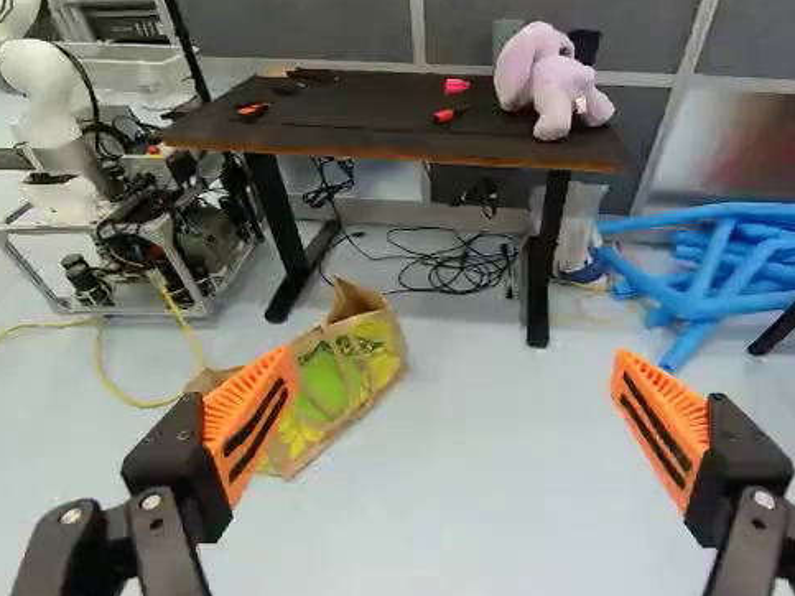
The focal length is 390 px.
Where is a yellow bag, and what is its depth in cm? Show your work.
Position in the image: (349, 358)
Endpoints: (264, 472), (385, 301)
Span in pixels = √((385 - 264)² + (472 - 301)²) = 209 px
True span ≈ 49.4 cm
Depth = focal length · true span / span in pixels = 390 · 49.4 / 209 = 92.2 cm
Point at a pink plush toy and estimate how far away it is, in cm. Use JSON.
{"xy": [535, 69], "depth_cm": 89.3}
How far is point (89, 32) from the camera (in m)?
3.062
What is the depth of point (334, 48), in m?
1.324
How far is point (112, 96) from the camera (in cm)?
112.6
